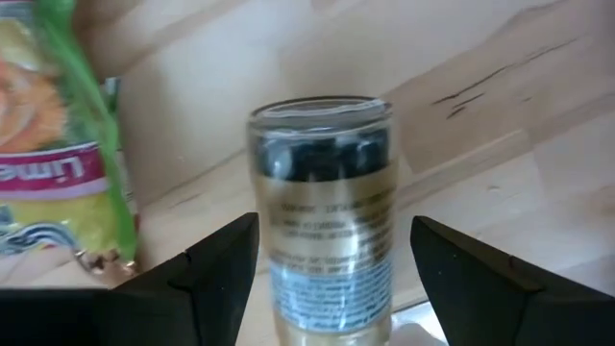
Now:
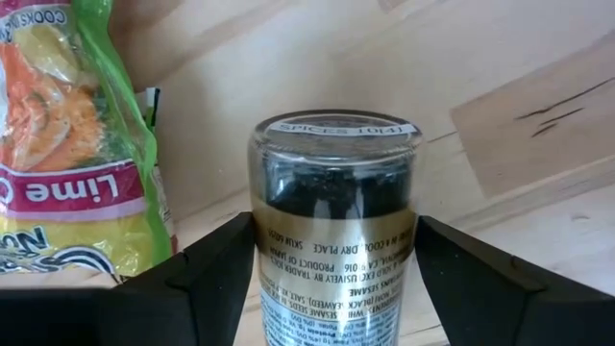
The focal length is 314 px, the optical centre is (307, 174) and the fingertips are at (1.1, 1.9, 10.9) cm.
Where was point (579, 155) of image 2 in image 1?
[486, 133]
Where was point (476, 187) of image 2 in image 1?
[406, 165]
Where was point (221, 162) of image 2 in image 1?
[181, 149]
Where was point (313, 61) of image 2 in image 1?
[264, 54]
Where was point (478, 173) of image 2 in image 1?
[406, 153]
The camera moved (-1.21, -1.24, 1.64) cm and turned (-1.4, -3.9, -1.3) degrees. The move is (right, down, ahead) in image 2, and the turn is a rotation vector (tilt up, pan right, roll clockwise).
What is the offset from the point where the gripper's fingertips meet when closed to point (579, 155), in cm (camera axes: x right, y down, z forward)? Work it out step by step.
Same point in image 1: (486, 133)
Lens distortion: small
With the camera's turn undone = (486, 133) rotated by (1.4, 3.9, 1.3) degrees = (517, 128)
Disparity in x = 517 - 579 = -62 px
Pixels from centre = 517 - 307 = 210 px
Depth = (focal length · move right - pixels from centre · move ahead) / disparity = (314 · (-1.21) - 210 · 1.64) / (-62) = (-379.94 - 344.4) / (-62) = -724.34 / (-62) = 11.7 cm
Right of the camera ≈ 10.3 cm
Down from the camera ≈ -0.7 cm
From the fingertips = (right, down, depth) - fingertips = (10.3, -0.7, 11.7) - (1.1, 1.9, 10.9) = (9.2, -2.6, 0.8) cm
Would the fingertips close on that exact spot? no
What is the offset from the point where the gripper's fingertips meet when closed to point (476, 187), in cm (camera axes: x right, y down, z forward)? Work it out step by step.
Same point in image 1: (406, 165)
Lens distortion: small
With the camera's turn undone = (406, 165) rotated by (1.4, 3.9, 1.3) degrees = (430, 160)
Disparity in x = 430 - 476 = -46 px
Pixels from centre = 430 - 307 = 123 px
Depth = (focal length · move right - pixels from centre · move ahead) / disparity = (314 · (-1.21) - 123 · 1.64) / (-46) = (-379.94 - 201.72) / (-46) = -581.66 / (-46) = 12.6 cm
Right of the camera = (x - centre x) · depth / focal length = (476 - 307) · 12.6 / 314 = 6.8 cm
Down from the camera = (y - centre y) · depth / focal length = (187 - 174) · 12.6 / 314 = 0.5 cm
From the fingertips = (right, down, depth) - fingertips = (6.8, 0.5, 12.6) - (1.1, 1.9, 10.9) = (5.7, -1.4, 1.7) cm
Would the fingertips close on that exact spot? no
